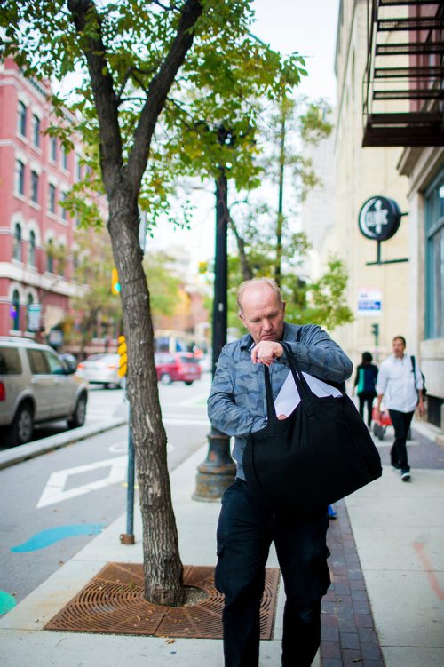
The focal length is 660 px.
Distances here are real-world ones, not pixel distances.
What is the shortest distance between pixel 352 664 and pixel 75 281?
4121cm

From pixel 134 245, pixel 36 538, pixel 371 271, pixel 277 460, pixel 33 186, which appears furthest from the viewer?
pixel 33 186

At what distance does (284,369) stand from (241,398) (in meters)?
0.26

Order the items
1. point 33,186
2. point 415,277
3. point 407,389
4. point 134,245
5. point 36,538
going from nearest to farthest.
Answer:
point 134,245, point 36,538, point 407,389, point 415,277, point 33,186

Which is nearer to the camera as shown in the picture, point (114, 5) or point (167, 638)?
point (167, 638)

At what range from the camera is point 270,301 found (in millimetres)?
2857

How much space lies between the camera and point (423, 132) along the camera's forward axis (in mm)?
10883

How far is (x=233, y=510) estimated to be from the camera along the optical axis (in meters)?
2.94

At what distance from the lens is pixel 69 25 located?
5328mm

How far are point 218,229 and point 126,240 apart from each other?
3559mm

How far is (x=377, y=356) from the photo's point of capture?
25500 mm

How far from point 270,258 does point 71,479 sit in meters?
9.47

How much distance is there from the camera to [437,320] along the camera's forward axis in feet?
45.9

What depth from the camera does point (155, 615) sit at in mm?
4211

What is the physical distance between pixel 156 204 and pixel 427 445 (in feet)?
24.0

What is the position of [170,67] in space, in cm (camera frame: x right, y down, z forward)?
(-37, -191, 477)

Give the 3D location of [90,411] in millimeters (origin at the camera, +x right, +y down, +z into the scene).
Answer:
(-3893, 2307, 19578)

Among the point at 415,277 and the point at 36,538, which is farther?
the point at 415,277

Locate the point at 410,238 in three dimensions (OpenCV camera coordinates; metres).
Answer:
(4.55, -2.29, 16.00)

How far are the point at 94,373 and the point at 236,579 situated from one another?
27.4 m

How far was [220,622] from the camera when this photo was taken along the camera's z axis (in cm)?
411

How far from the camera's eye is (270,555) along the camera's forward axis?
220 inches

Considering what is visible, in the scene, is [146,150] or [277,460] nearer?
[277,460]
